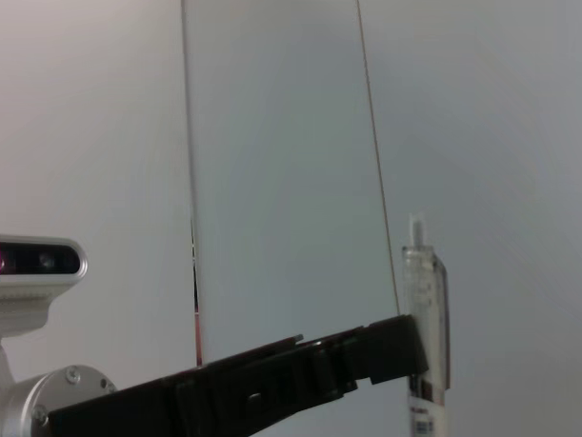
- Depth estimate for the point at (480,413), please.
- 49.5 centimetres
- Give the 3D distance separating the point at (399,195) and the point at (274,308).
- 24.8 centimetres
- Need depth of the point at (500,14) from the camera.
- 50.0 centimetres
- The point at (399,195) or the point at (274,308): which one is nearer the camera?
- The point at (399,195)
